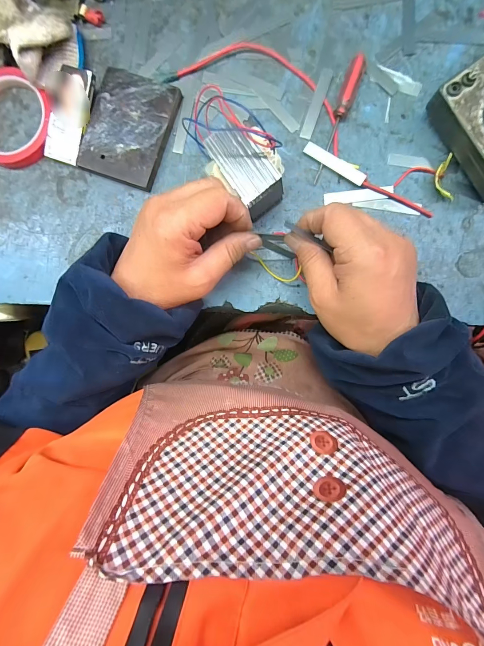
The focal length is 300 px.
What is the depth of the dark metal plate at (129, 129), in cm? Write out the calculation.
Opposite edges: (145, 77), (110, 179)
Real size across the view ≈ 11.2 cm
Apparent size = sqrt((145 - 110)^2 + (179 - 77)^2) = 108 px
Distance = focal length * real size / apparent size = 300 * 11.2 / 108 = 31.1 cm
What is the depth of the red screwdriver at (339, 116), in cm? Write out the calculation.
Opposite edges: (363, 55), (314, 183)
Real size across the view ≈ 13.4 cm
Apparent size = sqrt((363 - 314)^2 + (183 - 55)^2) = 137 px
Distance = focal length * real size / apparent size = 300 * 13.4 / 137 = 29.3 cm
